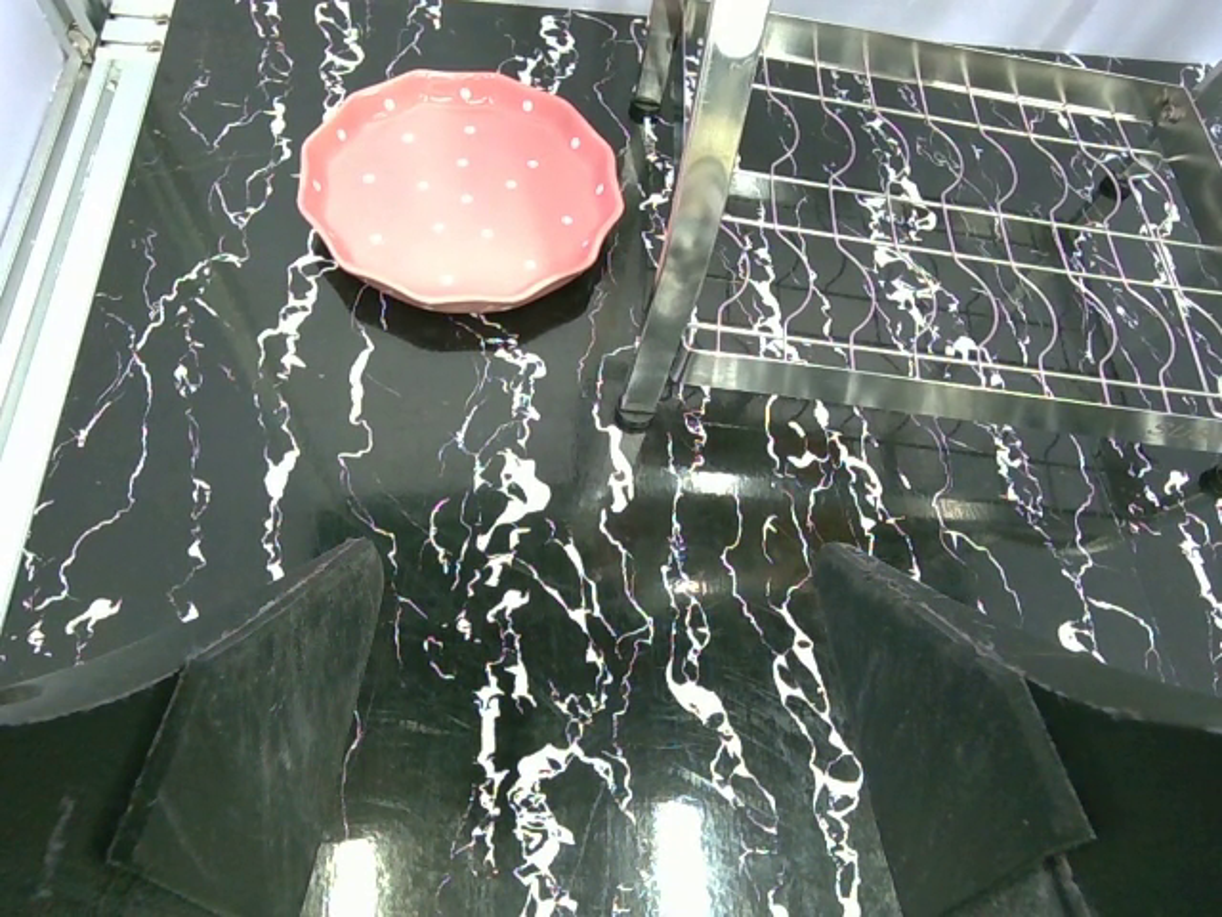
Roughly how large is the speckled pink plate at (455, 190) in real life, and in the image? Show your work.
Physical size ≈ 19.4 cm
Edges: (300, 187), (621, 197)
Size in the image = √((621 − 300)² + (197 − 187)²) = 321 px
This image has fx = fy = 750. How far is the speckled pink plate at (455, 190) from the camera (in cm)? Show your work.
Distance = focal length × physical size / size in the image = 750 × 19.4 / 321 = 45.3 cm
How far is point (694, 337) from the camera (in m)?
0.46
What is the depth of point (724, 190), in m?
0.29
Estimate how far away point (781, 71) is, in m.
0.58
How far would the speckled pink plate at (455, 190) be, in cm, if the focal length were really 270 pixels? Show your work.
Distance = focal length × physical size / size in the image = 270 × 19.4 / 321 = 16.3 cm
